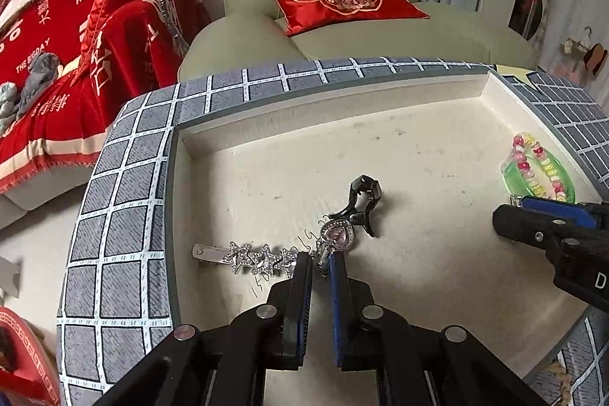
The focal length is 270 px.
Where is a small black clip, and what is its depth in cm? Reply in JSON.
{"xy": [363, 185], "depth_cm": 13.7}
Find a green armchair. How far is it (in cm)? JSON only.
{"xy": [253, 41], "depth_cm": 46.4}
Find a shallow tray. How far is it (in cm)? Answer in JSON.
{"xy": [257, 175], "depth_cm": 17.1}
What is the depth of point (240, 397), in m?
0.043
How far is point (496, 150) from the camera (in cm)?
18.5
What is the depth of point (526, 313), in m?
0.110
